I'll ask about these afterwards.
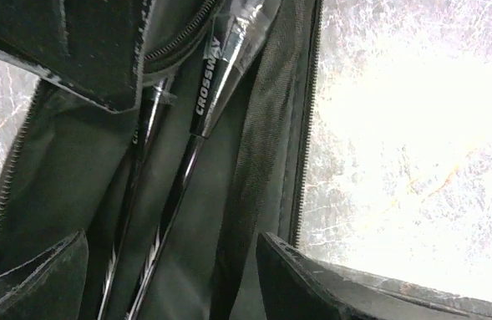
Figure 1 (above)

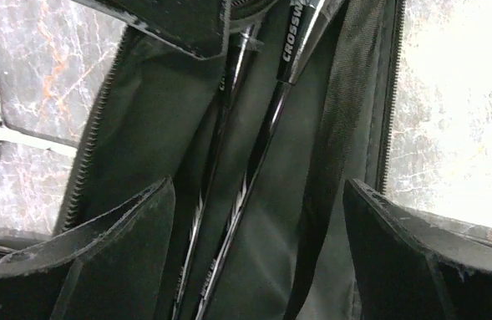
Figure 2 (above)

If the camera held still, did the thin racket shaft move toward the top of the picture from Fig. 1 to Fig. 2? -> yes
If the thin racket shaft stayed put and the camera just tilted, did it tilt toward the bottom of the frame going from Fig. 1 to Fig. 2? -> yes
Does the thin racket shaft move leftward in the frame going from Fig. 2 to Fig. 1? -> yes
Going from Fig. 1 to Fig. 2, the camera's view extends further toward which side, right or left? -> left
